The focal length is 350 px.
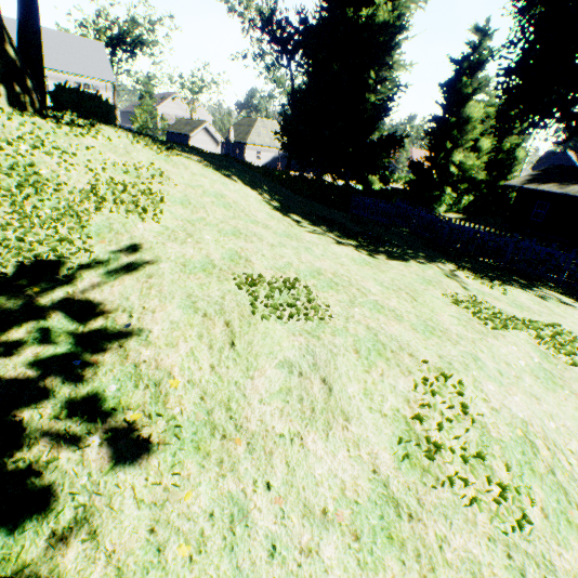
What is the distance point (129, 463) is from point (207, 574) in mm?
1096

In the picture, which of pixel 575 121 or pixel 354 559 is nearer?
pixel 354 559

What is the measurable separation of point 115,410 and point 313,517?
211 centimetres

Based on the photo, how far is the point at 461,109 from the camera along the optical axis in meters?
34.1

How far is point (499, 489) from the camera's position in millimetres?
3637

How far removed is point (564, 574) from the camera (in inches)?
130

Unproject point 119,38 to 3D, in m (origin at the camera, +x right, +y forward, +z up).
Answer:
(-27.22, 56.64, 40.11)

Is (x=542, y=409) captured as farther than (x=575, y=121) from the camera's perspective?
No

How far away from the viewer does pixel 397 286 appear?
713cm

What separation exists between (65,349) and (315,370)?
113 inches

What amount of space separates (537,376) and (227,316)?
15.8 ft

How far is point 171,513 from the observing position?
278cm

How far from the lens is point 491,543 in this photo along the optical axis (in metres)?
3.32

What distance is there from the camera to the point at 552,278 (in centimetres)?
1168

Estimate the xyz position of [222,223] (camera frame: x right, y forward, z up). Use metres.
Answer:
(-1.48, 7.70, 1.45)

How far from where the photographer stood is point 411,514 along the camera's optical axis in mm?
3244

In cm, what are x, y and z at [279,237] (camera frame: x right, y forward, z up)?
(-22, 798, 117)

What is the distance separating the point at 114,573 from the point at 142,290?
315 cm

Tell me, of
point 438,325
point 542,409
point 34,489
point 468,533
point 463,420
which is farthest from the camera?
point 438,325

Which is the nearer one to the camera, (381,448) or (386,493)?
(386,493)

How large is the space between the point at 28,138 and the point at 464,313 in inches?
384

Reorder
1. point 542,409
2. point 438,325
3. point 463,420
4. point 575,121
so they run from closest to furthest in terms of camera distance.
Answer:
point 463,420 → point 542,409 → point 438,325 → point 575,121

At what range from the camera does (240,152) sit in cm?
6125
